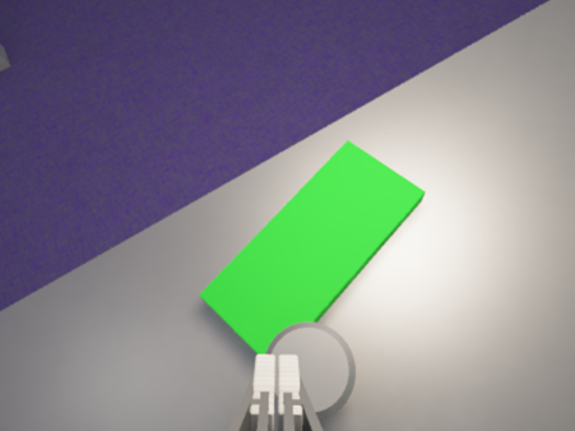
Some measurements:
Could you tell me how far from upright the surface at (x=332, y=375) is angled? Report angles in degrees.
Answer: Roughly 90°.
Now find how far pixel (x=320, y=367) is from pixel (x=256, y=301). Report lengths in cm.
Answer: Roughly 14.0 centimetres.
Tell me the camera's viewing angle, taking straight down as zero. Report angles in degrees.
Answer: Roughly 25°.
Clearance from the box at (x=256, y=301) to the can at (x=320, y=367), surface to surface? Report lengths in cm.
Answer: Roughly 0.5 centimetres.
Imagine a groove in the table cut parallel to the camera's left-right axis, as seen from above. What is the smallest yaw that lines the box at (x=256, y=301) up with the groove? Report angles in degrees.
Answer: Roughly 48°.
